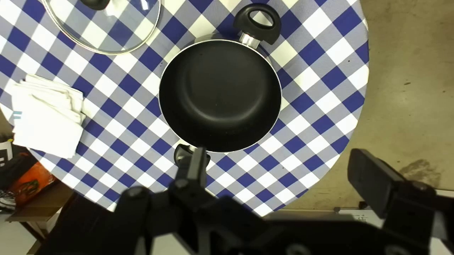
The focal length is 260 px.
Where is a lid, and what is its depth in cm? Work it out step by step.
Pixel: (109, 26)
Edges: (59, 27), (155, 27)
Size in pixels = 155 − 59 = 96 px
Physical size ≈ 20.8 cm
Distance = focal length × physical size ÷ size in pixels = 260 × 20.8 ÷ 96 = 56.3 cm
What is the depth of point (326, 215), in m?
1.843
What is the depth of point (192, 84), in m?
0.599
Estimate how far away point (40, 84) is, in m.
0.622
